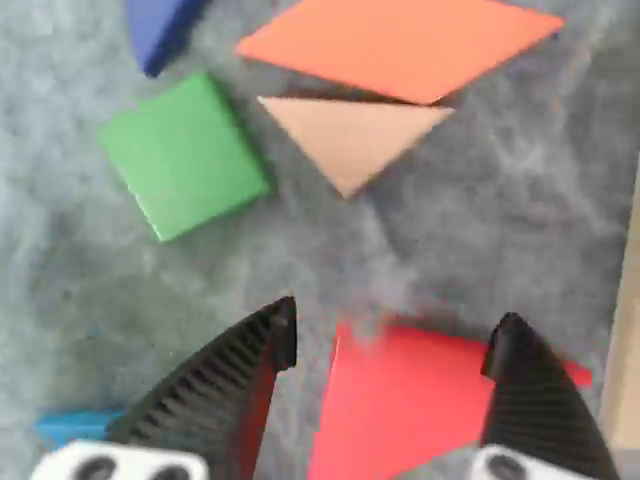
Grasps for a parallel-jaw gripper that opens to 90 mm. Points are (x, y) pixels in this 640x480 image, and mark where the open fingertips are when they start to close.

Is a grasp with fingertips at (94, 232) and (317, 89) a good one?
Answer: Yes

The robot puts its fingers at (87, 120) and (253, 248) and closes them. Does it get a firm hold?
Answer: Yes

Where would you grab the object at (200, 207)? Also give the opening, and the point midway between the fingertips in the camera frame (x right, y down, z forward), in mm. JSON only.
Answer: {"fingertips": [[112, 205], [284, 109]], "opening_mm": 58, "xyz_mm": [-38, -22, 125]}

